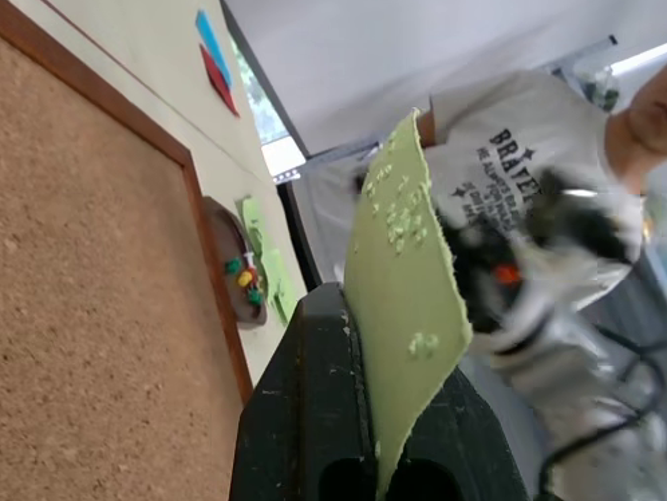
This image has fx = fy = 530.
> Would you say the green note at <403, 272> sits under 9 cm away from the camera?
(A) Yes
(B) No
A
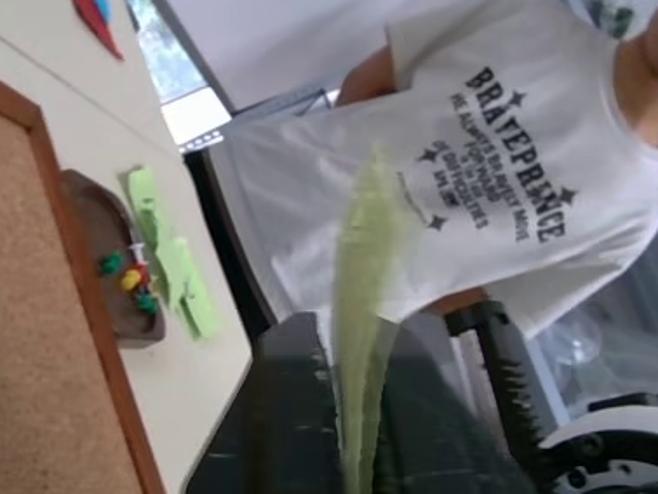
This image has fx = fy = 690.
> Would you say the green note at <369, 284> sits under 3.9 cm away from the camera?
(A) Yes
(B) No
B
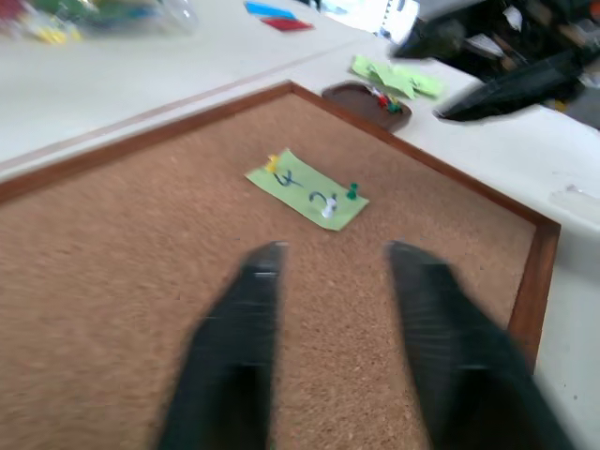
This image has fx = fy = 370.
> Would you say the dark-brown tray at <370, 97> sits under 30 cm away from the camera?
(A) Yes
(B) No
B
